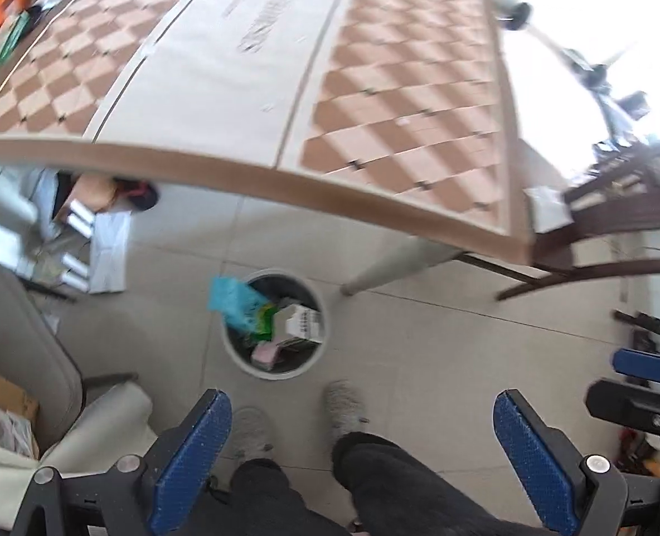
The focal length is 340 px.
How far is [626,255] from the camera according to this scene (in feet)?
5.111

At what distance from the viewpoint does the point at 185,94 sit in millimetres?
340

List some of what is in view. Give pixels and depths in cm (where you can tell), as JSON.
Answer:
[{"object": "blue-green rice bag", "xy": [235, 304], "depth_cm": 69.6}, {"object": "white medicine box", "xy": [302, 323], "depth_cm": 74.0}, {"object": "white round trash bin", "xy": [246, 360], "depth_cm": 73.7}, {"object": "checkered table", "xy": [402, 101], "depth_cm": 40.4}, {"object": "grey chair", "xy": [23, 340]}]

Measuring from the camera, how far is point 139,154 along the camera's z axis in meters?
0.316

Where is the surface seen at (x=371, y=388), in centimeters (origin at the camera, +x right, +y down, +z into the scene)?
(12.8, 37.8, 102.4)

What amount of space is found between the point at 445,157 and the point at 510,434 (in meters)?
0.374

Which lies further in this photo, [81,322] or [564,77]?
[564,77]

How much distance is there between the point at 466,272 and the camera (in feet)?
3.962

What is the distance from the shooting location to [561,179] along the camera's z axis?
935mm

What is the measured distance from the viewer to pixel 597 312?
4.471 feet

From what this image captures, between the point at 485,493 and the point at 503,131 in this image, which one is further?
the point at 485,493

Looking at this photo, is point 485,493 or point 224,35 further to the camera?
point 485,493

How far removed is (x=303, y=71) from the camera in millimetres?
381

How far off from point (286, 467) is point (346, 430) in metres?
0.233

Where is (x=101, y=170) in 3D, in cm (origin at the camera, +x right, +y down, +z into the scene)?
(-25.6, -11.3, 30.9)

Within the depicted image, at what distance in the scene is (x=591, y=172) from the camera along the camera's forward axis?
1636 millimetres

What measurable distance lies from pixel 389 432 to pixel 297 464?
313 millimetres

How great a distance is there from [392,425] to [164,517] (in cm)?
107.6
